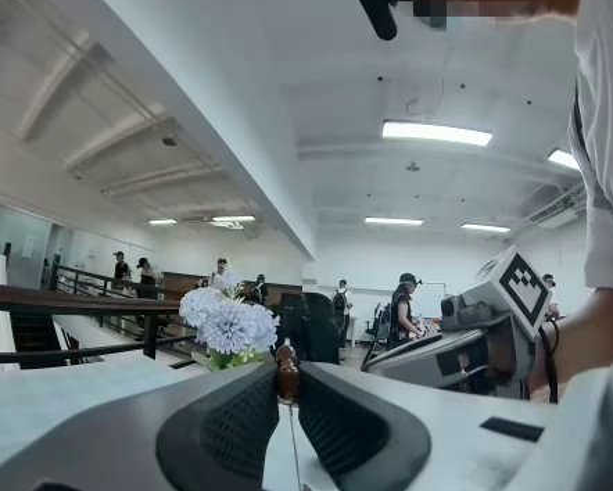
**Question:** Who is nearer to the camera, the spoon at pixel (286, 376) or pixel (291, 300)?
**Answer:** The spoon at pixel (286, 376)

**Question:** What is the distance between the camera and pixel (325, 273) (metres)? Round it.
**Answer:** 5.66 m

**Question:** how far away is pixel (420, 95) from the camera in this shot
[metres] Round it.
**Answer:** 2.35 m

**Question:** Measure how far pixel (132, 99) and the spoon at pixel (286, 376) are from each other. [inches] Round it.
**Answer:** 148 in

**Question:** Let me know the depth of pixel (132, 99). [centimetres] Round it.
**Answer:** 205 cm

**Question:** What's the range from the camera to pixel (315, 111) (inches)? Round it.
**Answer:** 112 in

